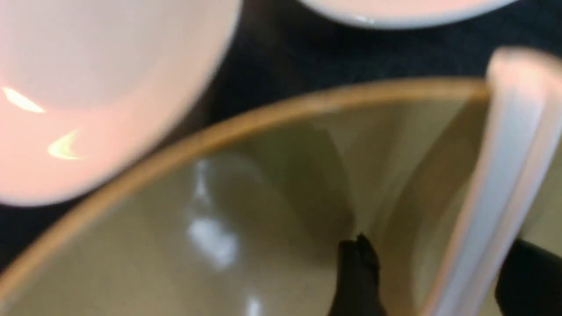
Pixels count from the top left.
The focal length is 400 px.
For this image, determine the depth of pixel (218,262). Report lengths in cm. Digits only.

12.1

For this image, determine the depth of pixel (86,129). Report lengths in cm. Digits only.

15.7

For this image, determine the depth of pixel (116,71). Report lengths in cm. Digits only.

15.9

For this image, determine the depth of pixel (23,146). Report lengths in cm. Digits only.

15.6

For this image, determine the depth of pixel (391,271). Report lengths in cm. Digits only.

12.7

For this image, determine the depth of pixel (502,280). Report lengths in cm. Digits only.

11.1

